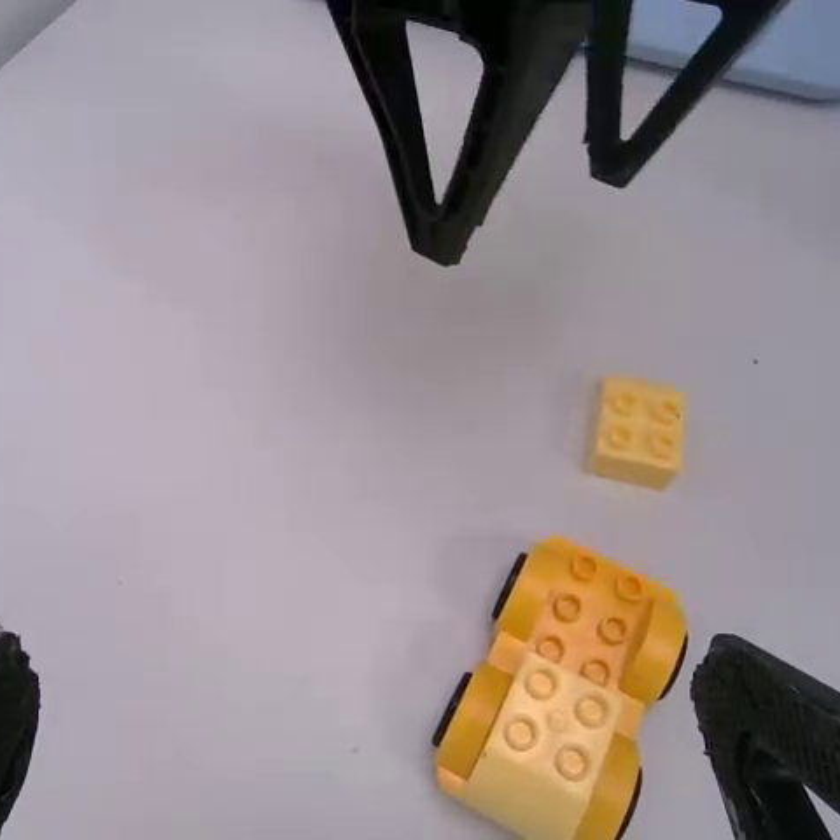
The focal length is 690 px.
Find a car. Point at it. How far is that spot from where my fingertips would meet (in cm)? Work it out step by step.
Where the fingertips would meet: at (358, 674), depth ≈ 9.5 cm
Car: at (564, 692), depth ≈ 20.5 cm
Forward = object depth − fingertip depth = 20.5 − 9.5 = 11.0 cm
Right of the fingertips ≈ 6.3 cm
Down from the fingertips ≈ 4.6 cm
Straight-line distance = √(forward² + right² + down²) = √(11.0² + 6.3² + 4.6²) = 13.5 cm
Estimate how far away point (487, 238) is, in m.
0.35
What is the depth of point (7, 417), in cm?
31.4
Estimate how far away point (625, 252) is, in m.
0.34
